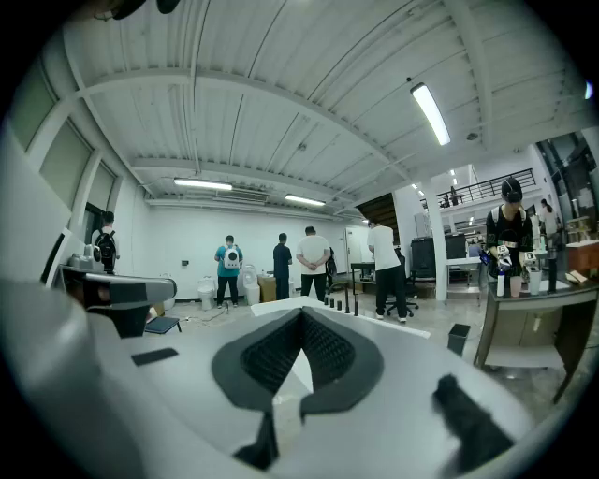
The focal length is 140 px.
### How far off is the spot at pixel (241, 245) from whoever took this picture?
3.92 m.

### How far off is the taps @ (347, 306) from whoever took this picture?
1.17 m.

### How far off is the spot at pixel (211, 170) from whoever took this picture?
2.25 m.

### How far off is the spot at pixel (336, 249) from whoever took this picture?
5.70 m.

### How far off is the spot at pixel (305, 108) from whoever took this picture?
1.29 m.

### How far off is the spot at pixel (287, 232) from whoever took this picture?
4.70 m.

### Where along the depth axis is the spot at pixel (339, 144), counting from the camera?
2.13 m.

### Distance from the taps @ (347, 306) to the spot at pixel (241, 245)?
3.53 m.

